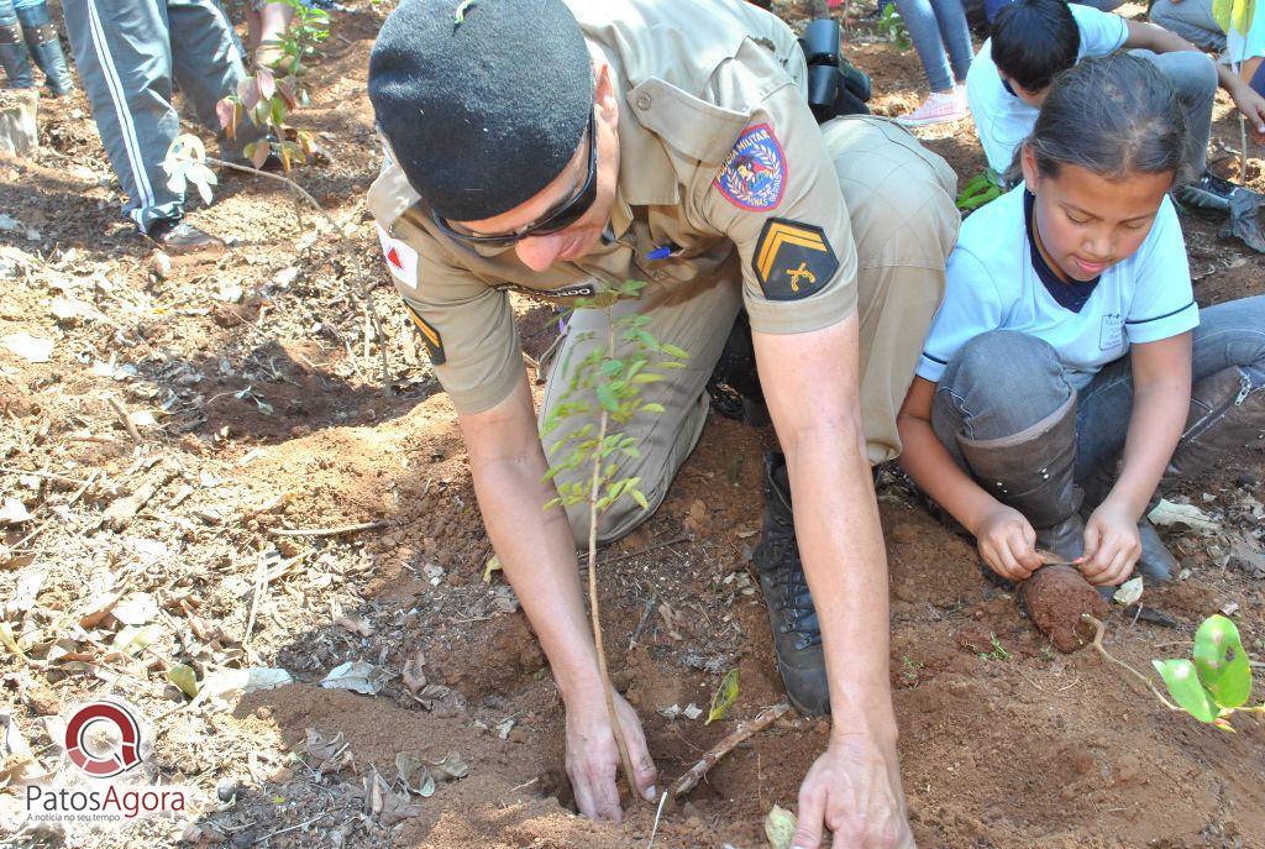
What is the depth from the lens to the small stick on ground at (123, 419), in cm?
266.8
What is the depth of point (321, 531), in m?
2.490
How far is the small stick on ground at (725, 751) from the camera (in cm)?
186.7
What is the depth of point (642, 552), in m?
2.398
